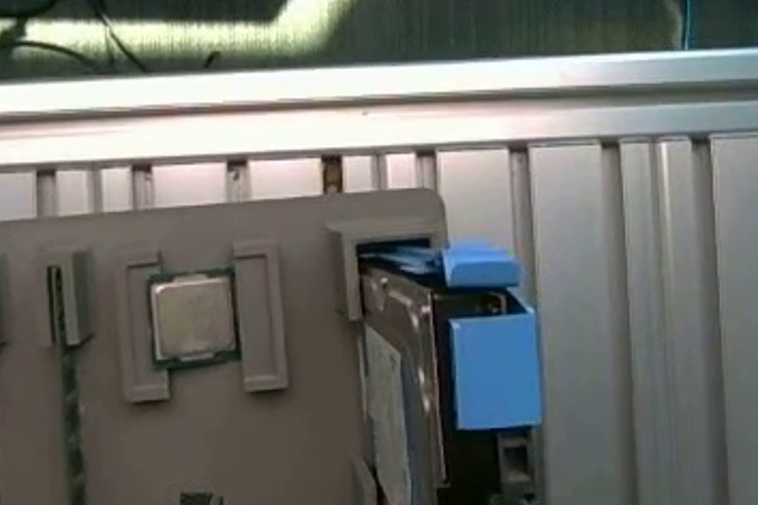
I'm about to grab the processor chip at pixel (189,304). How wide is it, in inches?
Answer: It measures about 1.3 inches.
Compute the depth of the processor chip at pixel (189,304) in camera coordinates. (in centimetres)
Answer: Its depth is about 33.7 centimetres.
